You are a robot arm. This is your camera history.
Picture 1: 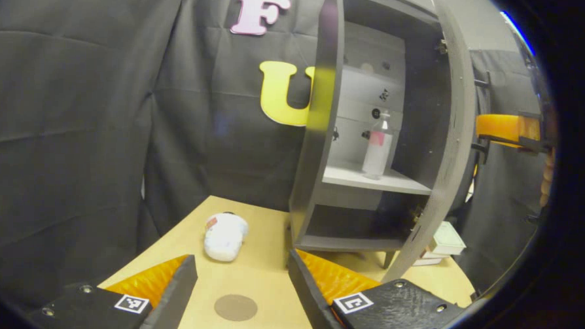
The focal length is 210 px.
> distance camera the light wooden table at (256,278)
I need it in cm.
53.9 centimetres.
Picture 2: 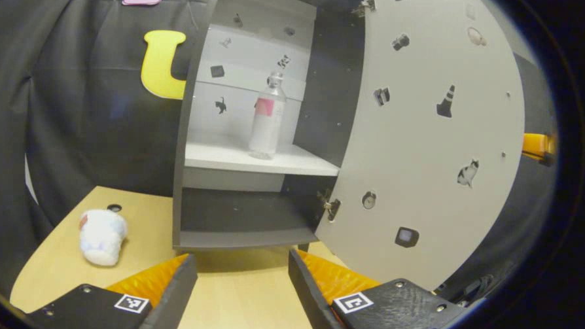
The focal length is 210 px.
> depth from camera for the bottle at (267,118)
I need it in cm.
42.5 centimetres.
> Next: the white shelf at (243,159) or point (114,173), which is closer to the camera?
The white shelf at (243,159).
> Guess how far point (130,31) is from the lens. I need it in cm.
46.4 centimetres.
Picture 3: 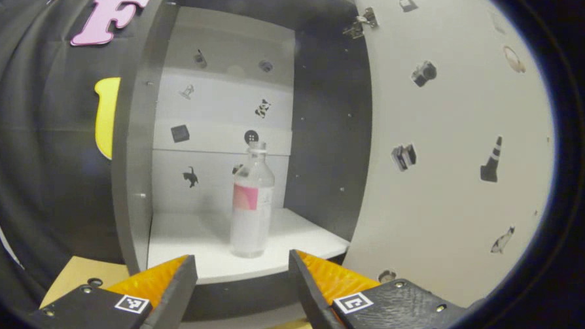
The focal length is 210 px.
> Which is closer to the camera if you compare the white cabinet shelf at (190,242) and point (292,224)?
The white cabinet shelf at (190,242).
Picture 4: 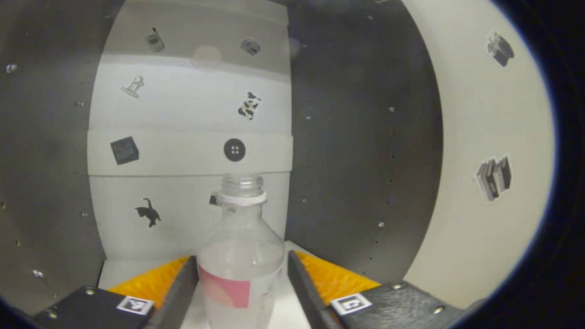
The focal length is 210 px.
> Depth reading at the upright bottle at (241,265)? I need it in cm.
11.7 centimetres.
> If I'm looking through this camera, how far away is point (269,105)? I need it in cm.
39.5 centimetres.
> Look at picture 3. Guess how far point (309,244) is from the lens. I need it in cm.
38.9 centimetres.
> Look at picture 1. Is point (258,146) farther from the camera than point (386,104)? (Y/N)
Y.
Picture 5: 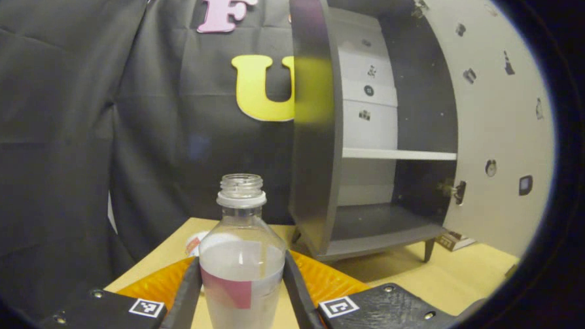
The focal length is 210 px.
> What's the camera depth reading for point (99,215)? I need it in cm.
53.6 centimetres.
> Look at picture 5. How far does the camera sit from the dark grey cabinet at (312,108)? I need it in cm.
46.6 centimetres.
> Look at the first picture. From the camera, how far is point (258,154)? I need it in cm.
97.1 centimetres.
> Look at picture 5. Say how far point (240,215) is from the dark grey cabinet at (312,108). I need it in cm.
40.0 centimetres.
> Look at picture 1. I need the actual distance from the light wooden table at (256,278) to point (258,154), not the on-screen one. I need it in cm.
62.6 centimetres.
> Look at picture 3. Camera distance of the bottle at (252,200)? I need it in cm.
29.5 centimetres.
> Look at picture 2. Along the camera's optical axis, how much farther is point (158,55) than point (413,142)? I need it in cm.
22.4 centimetres.
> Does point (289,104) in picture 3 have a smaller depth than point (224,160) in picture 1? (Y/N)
Y.
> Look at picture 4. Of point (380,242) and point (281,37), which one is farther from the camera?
Point (281,37).
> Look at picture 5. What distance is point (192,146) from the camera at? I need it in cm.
75.2 centimetres.
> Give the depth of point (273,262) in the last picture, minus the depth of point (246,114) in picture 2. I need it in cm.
-52.5 centimetres.
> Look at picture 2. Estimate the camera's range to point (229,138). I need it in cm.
58.8 centimetres.
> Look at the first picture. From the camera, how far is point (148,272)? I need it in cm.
9.5 centimetres.
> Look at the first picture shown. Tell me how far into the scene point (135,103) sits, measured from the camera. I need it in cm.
72.4 centimetres.
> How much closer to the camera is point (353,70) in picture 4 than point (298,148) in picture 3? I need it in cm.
28.5 centimetres.
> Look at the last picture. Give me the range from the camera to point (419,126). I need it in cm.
59.7 centimetres.
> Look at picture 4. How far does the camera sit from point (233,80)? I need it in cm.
34.6 centimetres.
